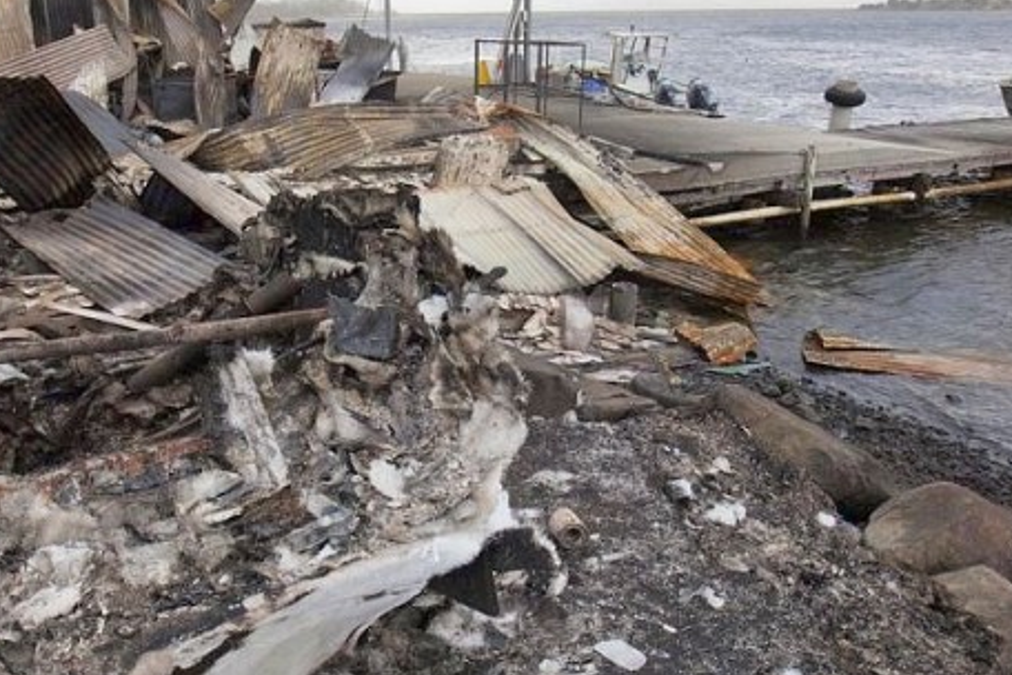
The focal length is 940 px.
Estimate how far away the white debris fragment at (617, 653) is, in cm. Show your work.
Opposite edges: (600, 641), (643, 668)
Real span ~ 22.2 cm
Span in the image = sqrt((643 - 600)**2 + (668 - 641)**2) = 51 px
Distance from the camera = focal length * real span / span in the image = 940 * 22.2 / 51 = 409.2 cm
